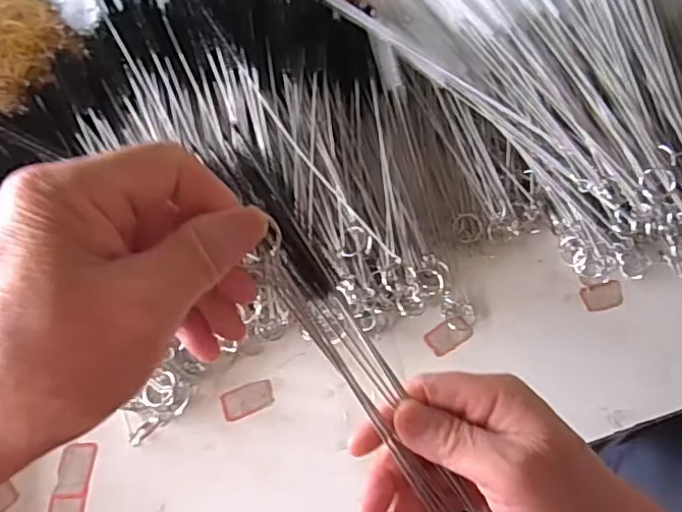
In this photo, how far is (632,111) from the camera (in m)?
0.45

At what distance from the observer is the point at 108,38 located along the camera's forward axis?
0.51 metres

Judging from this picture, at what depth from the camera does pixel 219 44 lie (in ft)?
1.61

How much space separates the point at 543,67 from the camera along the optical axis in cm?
48.7

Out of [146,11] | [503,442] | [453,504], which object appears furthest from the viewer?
[146,11]

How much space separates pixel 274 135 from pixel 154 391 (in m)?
0.21

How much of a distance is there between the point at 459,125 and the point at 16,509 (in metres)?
0.45

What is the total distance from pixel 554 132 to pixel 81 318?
0.41 meters

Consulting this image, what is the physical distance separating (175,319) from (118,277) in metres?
0.02

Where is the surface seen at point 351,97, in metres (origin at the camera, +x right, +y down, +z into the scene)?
(0.011, -0.143, 0.513)

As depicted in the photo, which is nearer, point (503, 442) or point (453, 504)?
point (503, 442)

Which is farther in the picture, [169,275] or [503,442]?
[503,442]

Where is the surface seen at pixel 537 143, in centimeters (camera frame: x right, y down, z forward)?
(17.3, -9.9, 48.0)

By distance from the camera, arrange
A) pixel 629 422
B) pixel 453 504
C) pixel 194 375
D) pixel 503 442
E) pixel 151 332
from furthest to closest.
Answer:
pixel 194 375 > pixel 629 422 > pixel 453 504 > pixel 503 442 > pixel 151 332

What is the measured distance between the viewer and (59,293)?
185 mm

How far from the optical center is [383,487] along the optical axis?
0.29 m

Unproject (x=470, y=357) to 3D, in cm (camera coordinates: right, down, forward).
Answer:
(10.0, 7.8, 43.0)

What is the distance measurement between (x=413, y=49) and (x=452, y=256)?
0.647 feet

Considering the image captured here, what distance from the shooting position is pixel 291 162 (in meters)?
0.47

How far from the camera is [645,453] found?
1.426 feet

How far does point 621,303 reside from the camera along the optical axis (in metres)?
0.44

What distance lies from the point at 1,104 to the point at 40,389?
1.634 ft

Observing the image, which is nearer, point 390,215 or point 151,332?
point 151,332
